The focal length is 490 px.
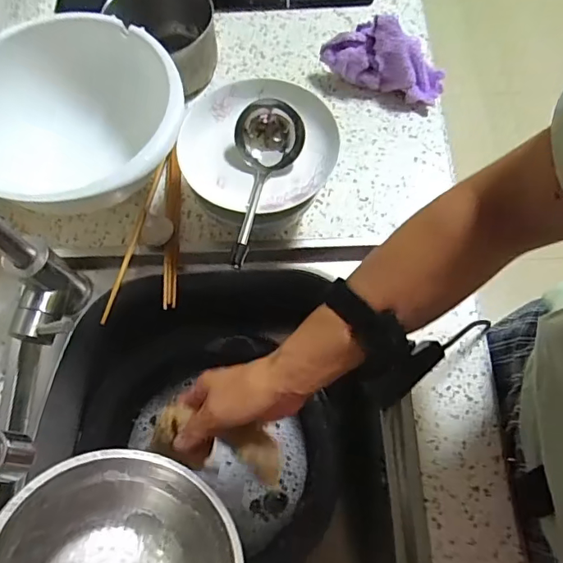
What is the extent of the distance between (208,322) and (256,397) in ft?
1.00

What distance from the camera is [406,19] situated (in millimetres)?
706

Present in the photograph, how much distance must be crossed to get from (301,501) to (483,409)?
273 millimetres

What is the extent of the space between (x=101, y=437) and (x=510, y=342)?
0.52 metres

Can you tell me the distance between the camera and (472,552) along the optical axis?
0.46 meters

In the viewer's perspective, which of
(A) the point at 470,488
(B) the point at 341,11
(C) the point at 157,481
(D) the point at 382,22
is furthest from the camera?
(B) the point at 341,11

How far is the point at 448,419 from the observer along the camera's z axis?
500 millimetres

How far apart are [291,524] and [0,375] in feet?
1.28

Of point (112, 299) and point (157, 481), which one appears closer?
point (157, 481)

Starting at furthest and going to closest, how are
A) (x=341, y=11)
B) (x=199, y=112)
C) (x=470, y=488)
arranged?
(x=341, y=11), (x=199, y=112), (x=470, y=488)

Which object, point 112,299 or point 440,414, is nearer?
point 440,414

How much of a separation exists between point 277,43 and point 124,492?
61.3 cm

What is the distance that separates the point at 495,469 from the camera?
0.48 metres

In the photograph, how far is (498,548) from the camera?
1.495ft

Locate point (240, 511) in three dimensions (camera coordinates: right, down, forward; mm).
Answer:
(-53, 298, 633)

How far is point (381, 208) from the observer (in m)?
0.59

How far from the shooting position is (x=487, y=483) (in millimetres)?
475

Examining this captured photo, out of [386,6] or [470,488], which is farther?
[386,6]

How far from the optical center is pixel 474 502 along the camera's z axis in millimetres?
470

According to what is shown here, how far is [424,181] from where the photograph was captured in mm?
603

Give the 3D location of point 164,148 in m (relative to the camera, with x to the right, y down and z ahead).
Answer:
(-0.120, -0.136, 0.501)

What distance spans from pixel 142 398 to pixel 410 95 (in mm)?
543

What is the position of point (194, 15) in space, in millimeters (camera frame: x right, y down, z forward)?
(-115, -355, 653)
